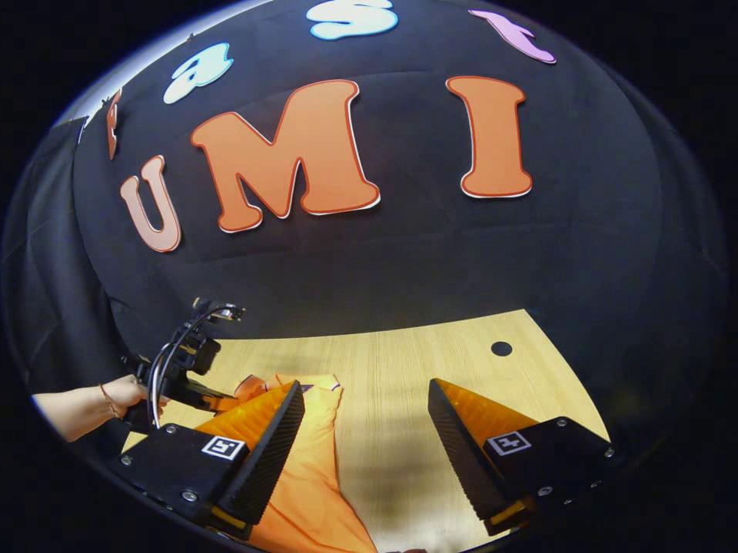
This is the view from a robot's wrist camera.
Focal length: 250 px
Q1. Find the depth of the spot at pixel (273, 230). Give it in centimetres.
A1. 48.0 cm.

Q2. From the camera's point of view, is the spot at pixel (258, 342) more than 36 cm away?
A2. Yep.

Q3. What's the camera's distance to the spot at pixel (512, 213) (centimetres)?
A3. 42.8 cm.

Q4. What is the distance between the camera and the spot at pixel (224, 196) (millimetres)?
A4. 431 mm.

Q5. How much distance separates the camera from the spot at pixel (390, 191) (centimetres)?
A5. 42.5 cm.

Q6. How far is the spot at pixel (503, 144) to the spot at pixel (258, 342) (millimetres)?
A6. 850 mm.

